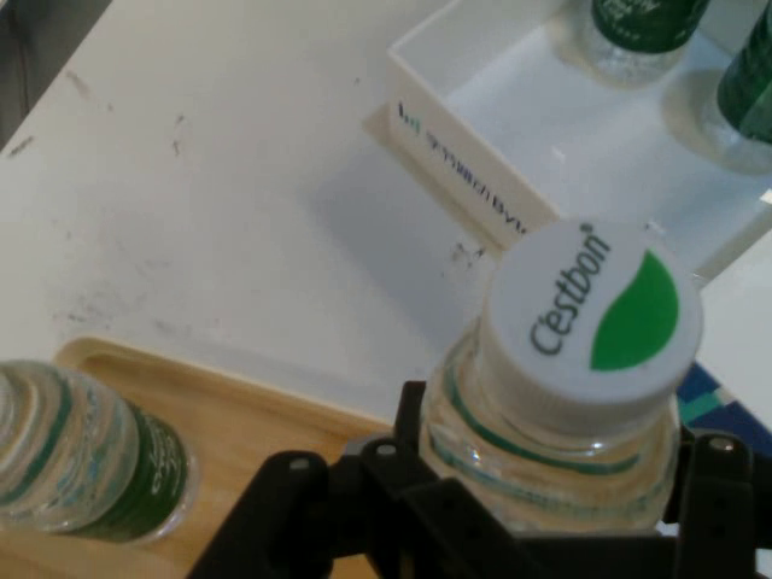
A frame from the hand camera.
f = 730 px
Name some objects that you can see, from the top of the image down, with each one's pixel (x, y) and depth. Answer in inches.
- white box: [499, 101], 17.9 in
- wooden tray: [232, 426], 15.5 in

